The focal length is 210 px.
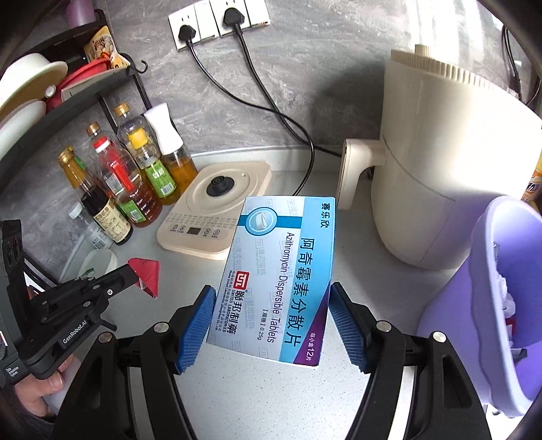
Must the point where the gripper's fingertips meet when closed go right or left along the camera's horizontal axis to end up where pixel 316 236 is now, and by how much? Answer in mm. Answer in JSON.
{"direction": "right", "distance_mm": 24}

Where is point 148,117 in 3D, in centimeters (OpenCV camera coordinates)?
(-23.2, -21.6, 30.0)

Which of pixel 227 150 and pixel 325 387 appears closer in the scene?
pixel 325 387

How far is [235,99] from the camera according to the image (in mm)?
316

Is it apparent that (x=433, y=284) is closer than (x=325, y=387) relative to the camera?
No

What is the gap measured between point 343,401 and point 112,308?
0.40 metres

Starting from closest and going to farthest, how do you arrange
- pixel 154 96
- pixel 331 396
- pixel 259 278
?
pixel 259 278 → pixel 331 396 → pixel 154 96

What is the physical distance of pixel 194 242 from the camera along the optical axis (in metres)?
0.31

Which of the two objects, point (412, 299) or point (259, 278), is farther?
point (412, 299)

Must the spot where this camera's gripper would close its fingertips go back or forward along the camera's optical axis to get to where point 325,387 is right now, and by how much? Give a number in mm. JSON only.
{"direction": "forward", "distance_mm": 49}

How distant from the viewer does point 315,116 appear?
1.090 feet

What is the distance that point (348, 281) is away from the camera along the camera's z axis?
0.26 meters

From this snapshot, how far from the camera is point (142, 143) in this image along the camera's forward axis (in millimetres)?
321

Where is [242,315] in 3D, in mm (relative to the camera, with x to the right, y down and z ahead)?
(-15, 44, 104)

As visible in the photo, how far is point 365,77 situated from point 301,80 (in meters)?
0.11

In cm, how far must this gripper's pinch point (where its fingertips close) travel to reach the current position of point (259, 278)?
2.3

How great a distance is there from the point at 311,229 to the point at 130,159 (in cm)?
40.0

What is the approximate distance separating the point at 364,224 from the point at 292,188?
0.15m

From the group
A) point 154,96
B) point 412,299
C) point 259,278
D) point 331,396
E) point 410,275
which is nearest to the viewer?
point 259,278

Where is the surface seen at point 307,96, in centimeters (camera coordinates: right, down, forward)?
(6.4, -23.7, 30.5)

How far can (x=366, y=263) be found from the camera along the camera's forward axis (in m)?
0.27

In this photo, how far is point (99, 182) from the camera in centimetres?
31.0

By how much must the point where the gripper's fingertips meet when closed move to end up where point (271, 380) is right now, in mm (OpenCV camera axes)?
(0, 134, 65)

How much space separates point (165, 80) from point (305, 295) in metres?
0.46

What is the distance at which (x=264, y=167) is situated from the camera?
1.311 feet

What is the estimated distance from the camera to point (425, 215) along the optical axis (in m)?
0.17

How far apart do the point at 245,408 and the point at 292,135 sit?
1.467 feet
